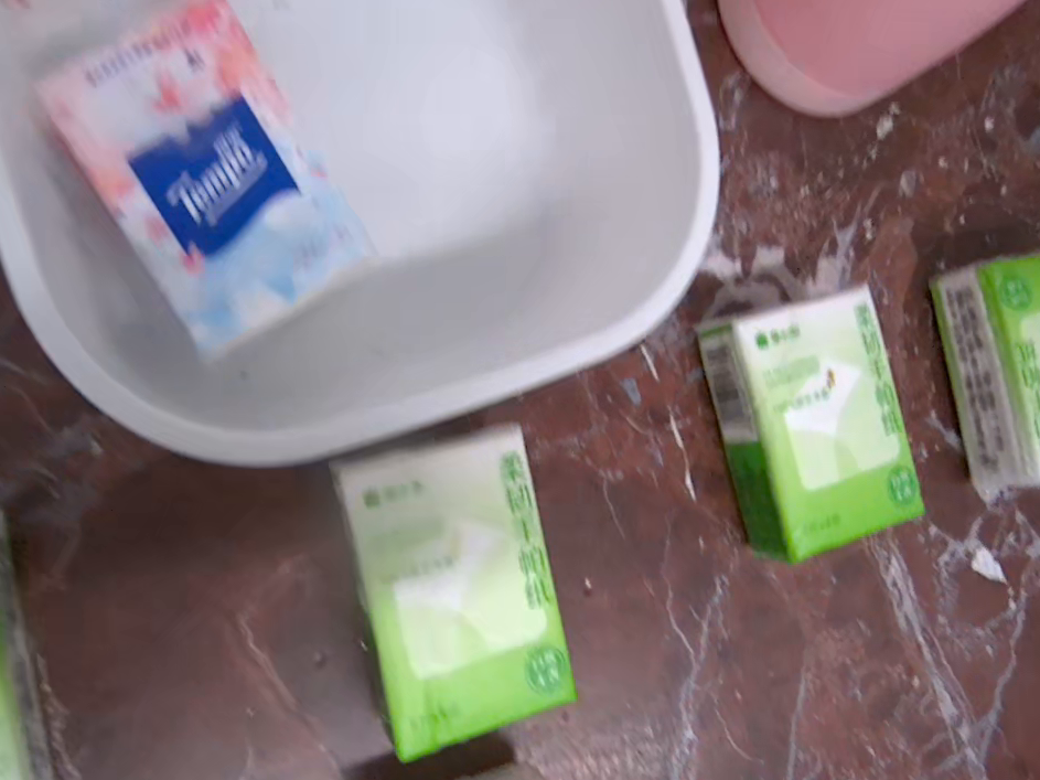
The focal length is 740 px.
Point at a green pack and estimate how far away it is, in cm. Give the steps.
Location: (446, 526)
Edges: (426, 447), (489, 730)
Size in the image = √((489 − 426)² + (730 − 447)²) = 290 px
Physical size ≈ 7.3 cm
Depth = focal length × physical size ÷ size in the image = 740 × 7.3 ÷ 290 = 18.6 cm
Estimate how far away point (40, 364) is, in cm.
20.2
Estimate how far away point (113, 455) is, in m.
0.205
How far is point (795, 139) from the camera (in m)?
0.273
